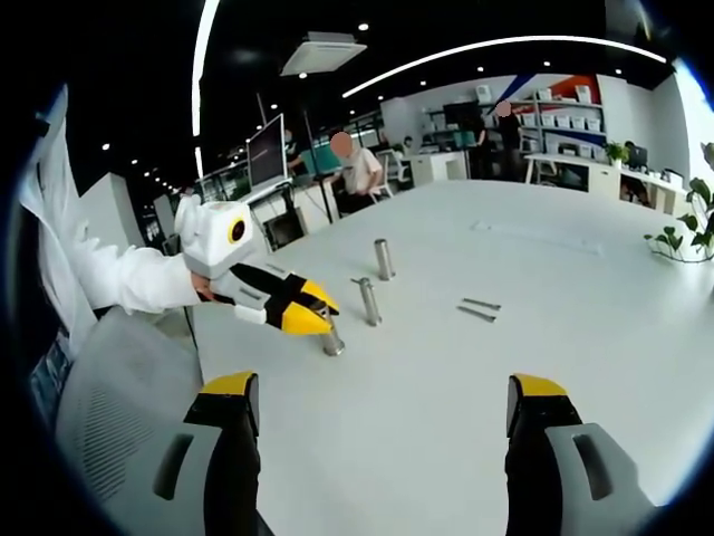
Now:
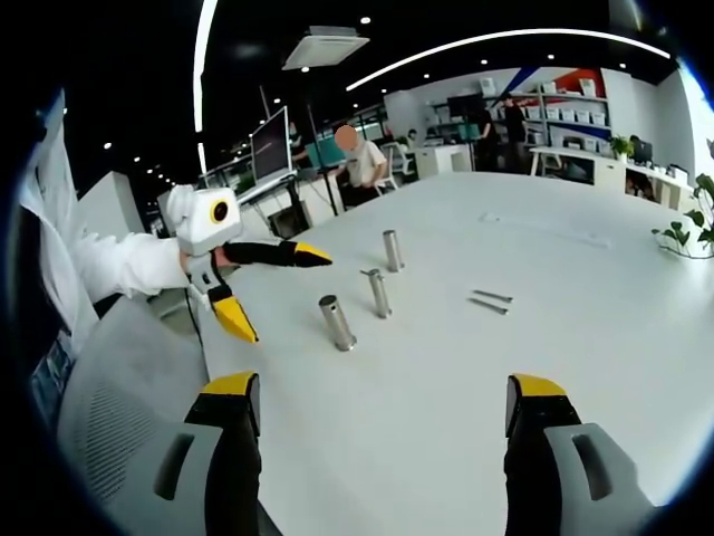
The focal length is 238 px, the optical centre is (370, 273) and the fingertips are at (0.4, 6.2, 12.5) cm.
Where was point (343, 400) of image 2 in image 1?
[333, 403]
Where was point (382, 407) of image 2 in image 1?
[371, 410]
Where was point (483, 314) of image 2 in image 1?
[472, 322]
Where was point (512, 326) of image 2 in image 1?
[502, 332]
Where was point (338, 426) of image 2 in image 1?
[328, 428]
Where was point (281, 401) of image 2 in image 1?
[273, 403]
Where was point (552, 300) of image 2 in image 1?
[542, 307]
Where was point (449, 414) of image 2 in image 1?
[437, 419]
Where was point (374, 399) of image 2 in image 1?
[363, 403]
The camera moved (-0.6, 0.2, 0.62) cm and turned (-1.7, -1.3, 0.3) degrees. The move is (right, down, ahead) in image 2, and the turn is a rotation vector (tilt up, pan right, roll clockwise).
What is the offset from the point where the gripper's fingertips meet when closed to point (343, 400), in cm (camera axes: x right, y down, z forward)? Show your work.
Same point in image 1: (333, 403)
Lens distortion: too large to triangulate
Depth ≈ 19.7 cm
Right of the camera ≈ -2.6 cm
Down from the camera ≈ 11.7 cm
From the fingertips = (right, down, depth) - fingertips = (-2.6, 11.7, 19.7) - (0.4, 6.2, 12.5) = (-3.0, 5.5, 7.2) cm
Would the fingertips close on that exact spot? no
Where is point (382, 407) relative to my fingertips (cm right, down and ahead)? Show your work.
Same point in image 1: (371, 410)
Lens distortion: too large to triangulate
Depth ≈ 18.3 cm
Right of the camera ≈ 1.0 cm
Down from the camera ≈ 11.6 cm
From the fingertips = (right, down, depth) - fingertips = (1.0, 11.6, 18.3) - (0.4, 6.2, 12.5) = (0.6, 5.4, 5.8) cm
Would the fingertips close on that exact spot? no
